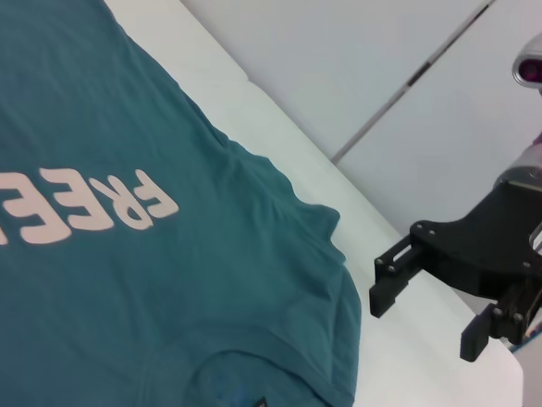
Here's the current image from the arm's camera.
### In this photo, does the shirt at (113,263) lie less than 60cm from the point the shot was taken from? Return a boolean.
true

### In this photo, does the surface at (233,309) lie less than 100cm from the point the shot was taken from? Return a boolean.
true

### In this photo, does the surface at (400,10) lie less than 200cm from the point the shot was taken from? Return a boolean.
true

